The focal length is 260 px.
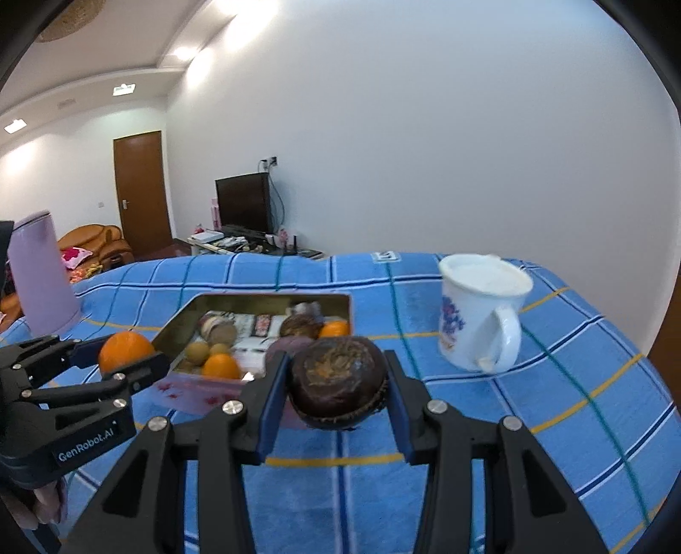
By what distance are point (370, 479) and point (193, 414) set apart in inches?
6.23

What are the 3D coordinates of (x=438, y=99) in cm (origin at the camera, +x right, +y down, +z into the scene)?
(46.3, -84.2, 84.5)

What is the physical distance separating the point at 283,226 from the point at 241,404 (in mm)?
1861

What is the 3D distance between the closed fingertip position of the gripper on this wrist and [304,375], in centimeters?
3.3

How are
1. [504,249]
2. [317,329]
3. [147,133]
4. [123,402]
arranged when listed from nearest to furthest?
[123,402], [317,329], [504,249], [147,133]

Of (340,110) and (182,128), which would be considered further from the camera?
(182,128)

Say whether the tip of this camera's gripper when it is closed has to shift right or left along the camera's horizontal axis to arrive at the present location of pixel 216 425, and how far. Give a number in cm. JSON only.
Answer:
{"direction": "left", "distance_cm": 3.6}

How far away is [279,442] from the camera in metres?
0.173

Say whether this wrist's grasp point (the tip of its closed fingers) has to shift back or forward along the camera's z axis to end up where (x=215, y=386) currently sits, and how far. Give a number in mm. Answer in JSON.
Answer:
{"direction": "forward", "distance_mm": 44}

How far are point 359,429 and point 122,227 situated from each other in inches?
183.74

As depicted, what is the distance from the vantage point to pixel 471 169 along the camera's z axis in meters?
0.892

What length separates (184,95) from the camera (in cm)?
235.1

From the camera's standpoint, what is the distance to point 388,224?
1280 millimetres

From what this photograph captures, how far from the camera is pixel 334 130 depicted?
4.158 ft

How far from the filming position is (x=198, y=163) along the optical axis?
251.9 cm

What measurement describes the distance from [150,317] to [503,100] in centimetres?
129.4

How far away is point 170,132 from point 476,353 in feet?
15.325

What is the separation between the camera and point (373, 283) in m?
0.335

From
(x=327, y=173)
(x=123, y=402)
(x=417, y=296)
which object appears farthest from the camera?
(x=327, y=173)

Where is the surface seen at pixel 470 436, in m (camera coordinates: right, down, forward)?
(0.043, 0.044, 0.063)

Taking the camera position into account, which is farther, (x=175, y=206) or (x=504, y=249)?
(x=175, y=206)

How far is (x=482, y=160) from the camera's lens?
0.843m

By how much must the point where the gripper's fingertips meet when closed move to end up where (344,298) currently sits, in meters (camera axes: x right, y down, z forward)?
(0.013, -0.030, 0.169)

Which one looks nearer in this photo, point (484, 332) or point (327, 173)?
point (484, 332)

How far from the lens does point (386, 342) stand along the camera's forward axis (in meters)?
0.285

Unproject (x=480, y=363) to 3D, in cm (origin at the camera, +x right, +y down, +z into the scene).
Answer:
(14.4, 6.9, 21.9)

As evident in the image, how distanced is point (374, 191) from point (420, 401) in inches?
51.98
